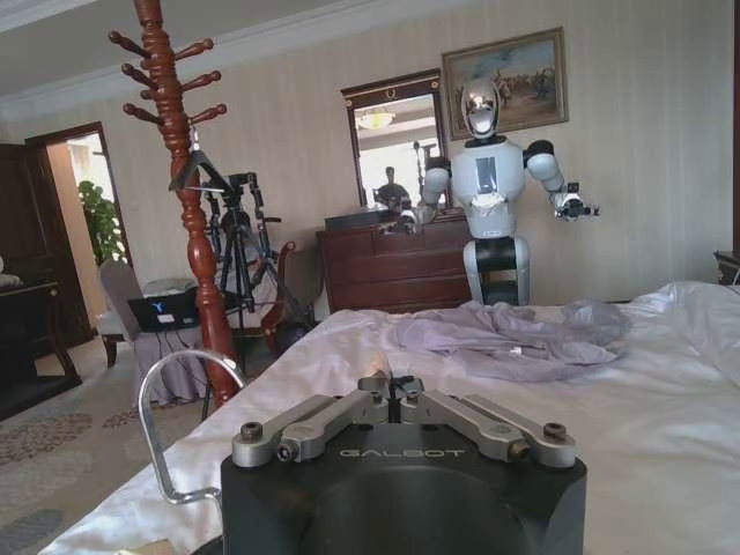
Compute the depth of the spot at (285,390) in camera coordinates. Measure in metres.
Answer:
about 1.09 metres
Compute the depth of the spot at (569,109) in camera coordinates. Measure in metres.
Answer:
about 3.08 metres
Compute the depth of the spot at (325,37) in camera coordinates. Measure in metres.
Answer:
about 3.42 metres
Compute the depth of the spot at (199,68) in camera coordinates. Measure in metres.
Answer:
about 3.75 metres
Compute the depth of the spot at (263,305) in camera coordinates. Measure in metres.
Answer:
about 3.19 metres
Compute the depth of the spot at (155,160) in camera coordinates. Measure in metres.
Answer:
about 4.04 metres
